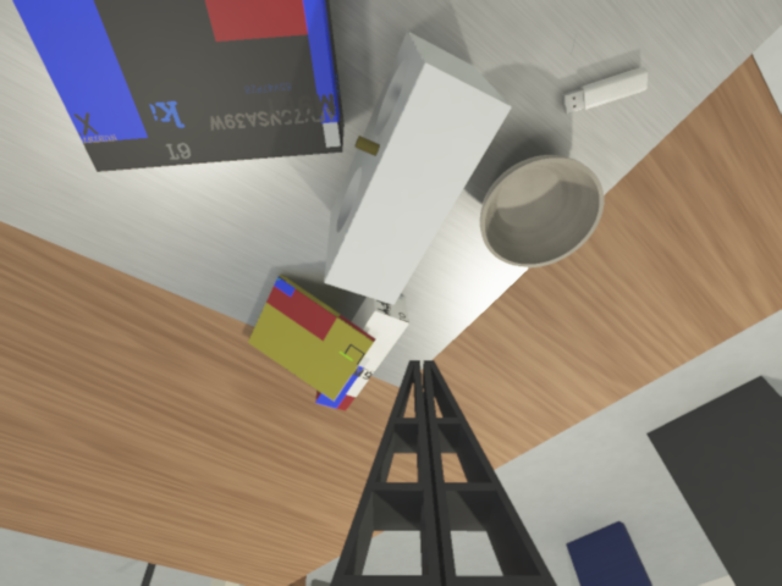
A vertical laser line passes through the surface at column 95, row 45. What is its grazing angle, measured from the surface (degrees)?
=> about 90°
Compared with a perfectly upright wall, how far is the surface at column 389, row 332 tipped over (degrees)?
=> about 90°
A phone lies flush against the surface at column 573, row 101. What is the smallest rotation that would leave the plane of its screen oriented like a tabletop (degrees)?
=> about 1°
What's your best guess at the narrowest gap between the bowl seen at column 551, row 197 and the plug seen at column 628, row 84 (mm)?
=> about 28 millimeters
